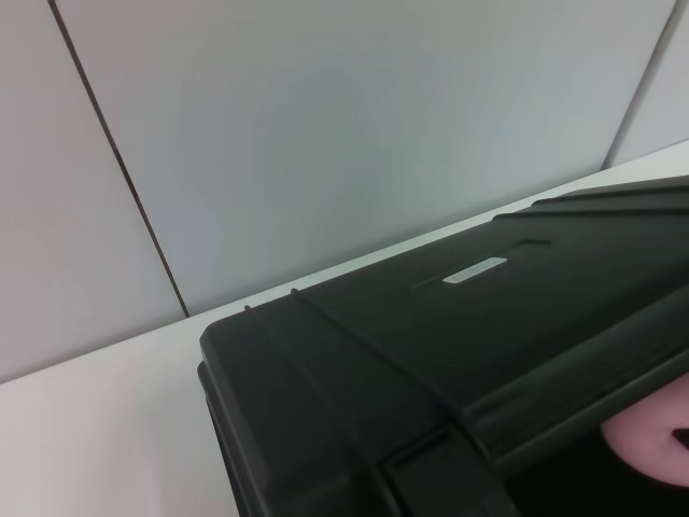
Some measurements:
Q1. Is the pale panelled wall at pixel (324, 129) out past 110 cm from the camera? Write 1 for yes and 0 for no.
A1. 0

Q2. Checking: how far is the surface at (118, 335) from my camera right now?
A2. Maybe 51.0 cm.

